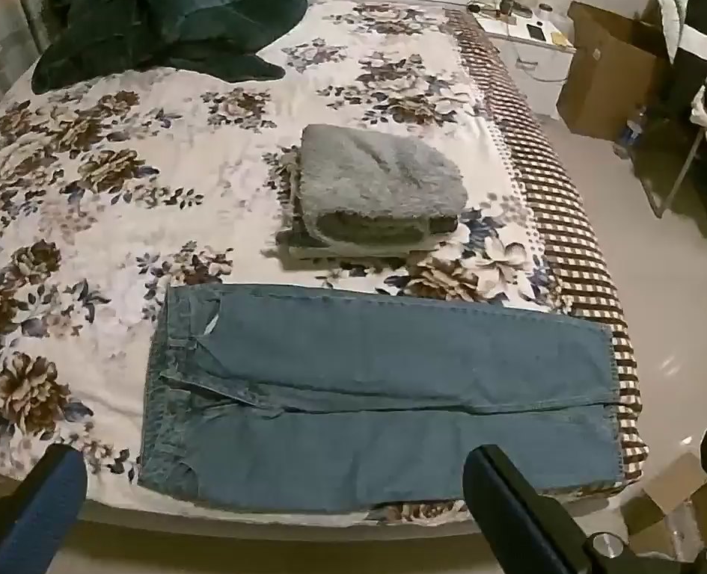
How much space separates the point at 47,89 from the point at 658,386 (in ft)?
7.788

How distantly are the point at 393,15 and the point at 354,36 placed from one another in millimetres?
302

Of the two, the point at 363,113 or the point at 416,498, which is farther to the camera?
the point at 363,113

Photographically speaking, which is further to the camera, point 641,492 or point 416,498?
point 641,492

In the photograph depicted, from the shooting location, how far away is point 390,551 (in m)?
0.980

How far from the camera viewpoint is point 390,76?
1311 mm

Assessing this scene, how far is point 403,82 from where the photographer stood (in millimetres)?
1297

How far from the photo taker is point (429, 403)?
2.386 ft

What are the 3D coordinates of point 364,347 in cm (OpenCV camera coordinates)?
(2.0, 10.2, 76.6)

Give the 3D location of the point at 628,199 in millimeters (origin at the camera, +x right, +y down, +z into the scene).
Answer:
(1352, -430, 1897)

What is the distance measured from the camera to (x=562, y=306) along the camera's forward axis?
2.793ft

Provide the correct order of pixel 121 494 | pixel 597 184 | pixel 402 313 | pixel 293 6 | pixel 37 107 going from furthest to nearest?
pixel 597 184, pixel 293 6, pixel 37 107, pixel 402 313, pixel 121 494

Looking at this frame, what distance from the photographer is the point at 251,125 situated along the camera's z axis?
1.111 metres

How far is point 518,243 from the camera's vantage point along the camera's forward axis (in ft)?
3.123

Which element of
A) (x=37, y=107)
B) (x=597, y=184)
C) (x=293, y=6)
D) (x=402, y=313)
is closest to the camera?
(x=402, y=313)

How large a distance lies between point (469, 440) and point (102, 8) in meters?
1.636

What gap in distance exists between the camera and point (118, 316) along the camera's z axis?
30.23 inches

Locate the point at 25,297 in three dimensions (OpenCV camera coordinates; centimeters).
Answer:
(-67.0, 1.5, 76.2)

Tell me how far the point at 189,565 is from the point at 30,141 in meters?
1.252

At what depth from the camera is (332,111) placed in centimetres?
117.4

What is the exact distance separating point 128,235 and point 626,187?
2167 millimetres

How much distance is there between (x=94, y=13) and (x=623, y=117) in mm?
2399

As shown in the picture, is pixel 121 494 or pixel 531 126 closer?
pixel 121 494
